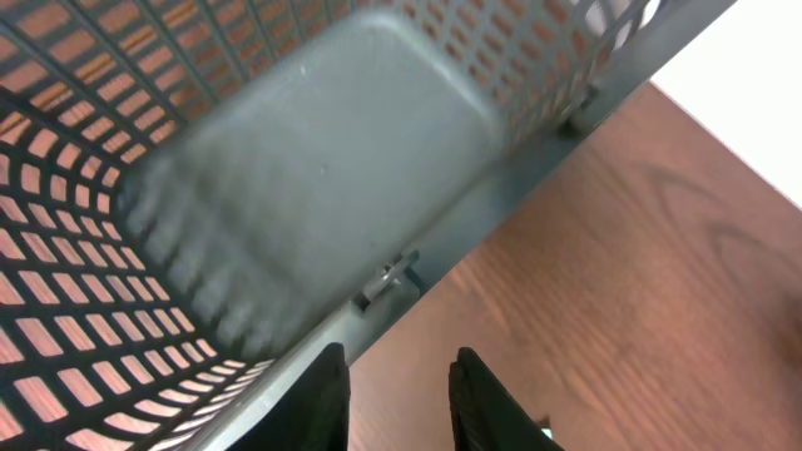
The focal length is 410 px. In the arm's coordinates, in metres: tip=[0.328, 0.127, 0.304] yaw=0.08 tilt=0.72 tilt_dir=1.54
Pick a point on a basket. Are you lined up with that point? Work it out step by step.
Basket: at (123, 370)
Spot straight below the gripper: (371, 340)
Gap right in the picture ≈ -0.152 m
Gap up in the picture ≈ -0.016 m
Picture right, in the arm's axes = (cos(yaw), sin(yaw)) = (cos(0.08), sin(0.08)) = (0.997, 0.080)
Picture up, in the arm's axes = (-sin(yaw), cos(yaw)) = (-0.080, 0.997)
Move = gap right × picture right + gap up × picture up = -0.152 × (0.997, 0.080) + (-0.016) × (-0.080, 0.997) = (-0.150, -0.028) m
Target = tip + move = (0.328, 0.127) + (-0.150, -0.028) = (0.178, 0.099) m
Distance to move = √((-0.150)² + (-0.028)²) = 0.153 m
Lined up (within 0.02 m)? 0.153 ≥ 0.02, so no
